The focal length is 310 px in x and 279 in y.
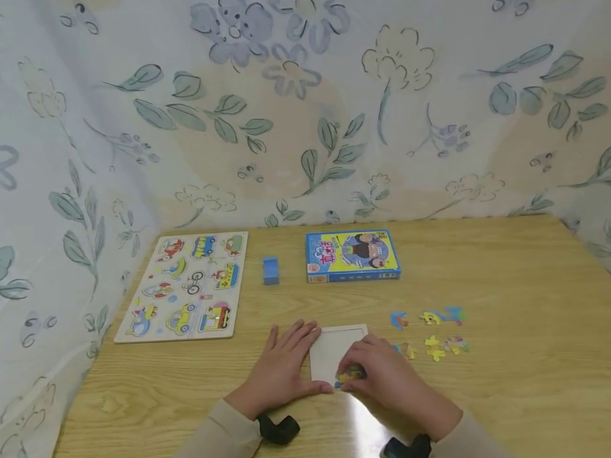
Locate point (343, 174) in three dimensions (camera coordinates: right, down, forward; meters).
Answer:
(0.080, -0.128, 0.655)

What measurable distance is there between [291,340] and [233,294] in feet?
0.57

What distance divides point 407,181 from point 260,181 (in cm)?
31.8

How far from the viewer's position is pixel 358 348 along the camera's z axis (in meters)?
0.48

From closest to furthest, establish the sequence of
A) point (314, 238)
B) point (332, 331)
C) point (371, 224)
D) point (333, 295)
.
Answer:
point (332, 331) → point (333, 295) → point (314, 238) → point (371, 224)

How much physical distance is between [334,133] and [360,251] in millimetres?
277

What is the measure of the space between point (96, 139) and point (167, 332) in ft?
1.34

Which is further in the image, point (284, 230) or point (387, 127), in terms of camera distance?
point (284, 230)

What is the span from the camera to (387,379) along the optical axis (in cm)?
42.1

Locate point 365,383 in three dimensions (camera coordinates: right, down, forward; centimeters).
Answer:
(8.9, 25.3, 45.4)

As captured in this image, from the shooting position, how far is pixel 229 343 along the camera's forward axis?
55.9 cm

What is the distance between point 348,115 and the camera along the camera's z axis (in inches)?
21.55

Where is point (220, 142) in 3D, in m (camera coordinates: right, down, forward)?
(-0.161, -0.182, 0.586)

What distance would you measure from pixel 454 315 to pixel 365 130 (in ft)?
1.36

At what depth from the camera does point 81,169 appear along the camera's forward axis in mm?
495

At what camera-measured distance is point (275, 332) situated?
1.861ft

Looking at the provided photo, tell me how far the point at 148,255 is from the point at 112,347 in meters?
0.24

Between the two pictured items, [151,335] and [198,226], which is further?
[198,226]

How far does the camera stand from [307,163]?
62.4 cm

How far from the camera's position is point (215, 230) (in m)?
0.80

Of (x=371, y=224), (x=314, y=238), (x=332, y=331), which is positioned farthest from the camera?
(x=371, y=224)

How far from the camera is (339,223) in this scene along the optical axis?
0.78m

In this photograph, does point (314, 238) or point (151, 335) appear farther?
point (314, 238)
